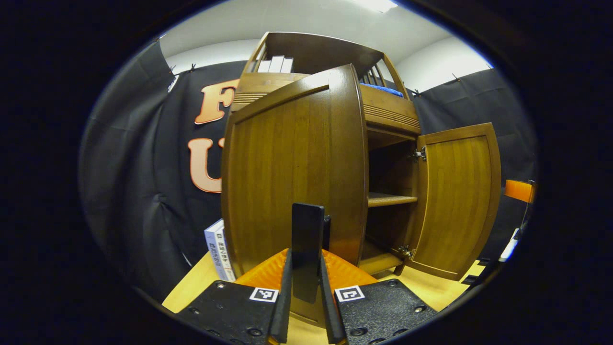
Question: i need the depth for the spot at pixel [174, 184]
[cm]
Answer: 62 cm

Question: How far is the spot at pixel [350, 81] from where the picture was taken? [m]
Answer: 0.13 m

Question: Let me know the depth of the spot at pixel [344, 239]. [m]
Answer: 0.13 m

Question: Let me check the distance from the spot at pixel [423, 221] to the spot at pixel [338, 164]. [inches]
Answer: 17 in

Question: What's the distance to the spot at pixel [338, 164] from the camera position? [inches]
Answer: 6 in

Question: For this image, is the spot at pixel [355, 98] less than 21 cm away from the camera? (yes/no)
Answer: Yes

